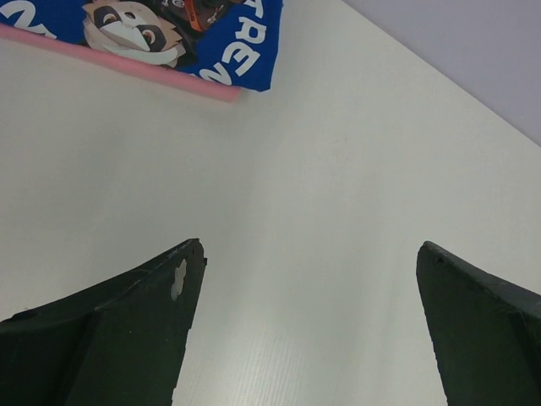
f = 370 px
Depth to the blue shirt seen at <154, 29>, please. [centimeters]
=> 33.0 cm
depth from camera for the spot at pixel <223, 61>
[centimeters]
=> 34.4 cm
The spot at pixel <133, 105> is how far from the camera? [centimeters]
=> 37.2 cm
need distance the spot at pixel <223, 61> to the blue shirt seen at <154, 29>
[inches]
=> 2.5 in
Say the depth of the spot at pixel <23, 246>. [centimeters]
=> 31.4 cm
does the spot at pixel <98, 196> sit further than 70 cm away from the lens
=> nope
